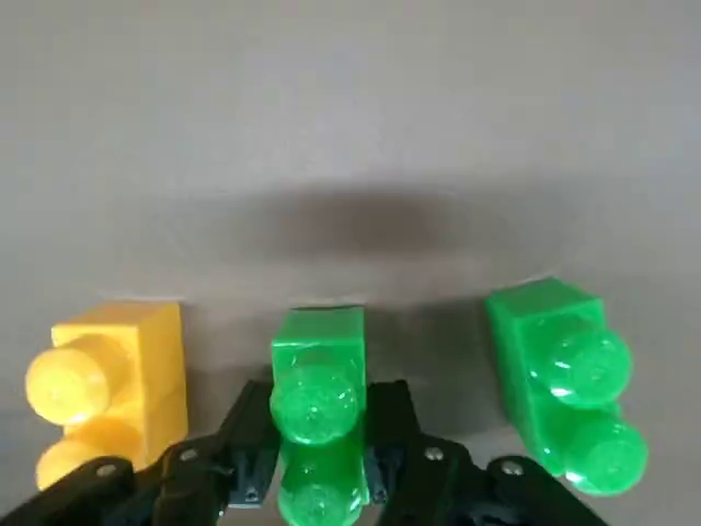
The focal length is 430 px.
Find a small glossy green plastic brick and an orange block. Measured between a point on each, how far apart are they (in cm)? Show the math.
Small glossy green plastic brick: at (565, 366), depth ≈ 12.9 cm
Orange block: at (107, 382), depth ≈ 13.4 cm
Gap in the image plane ≈ 14.3 cm
Depth gap = 13.4 − 12.9 = 0.5 cm
Distance = √(gap in the image plane² + depth gap²) = √(14.3² + 0.5²) = 14.3 cm
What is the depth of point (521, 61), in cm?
16.4
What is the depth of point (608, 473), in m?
0.132
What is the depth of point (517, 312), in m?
0.150
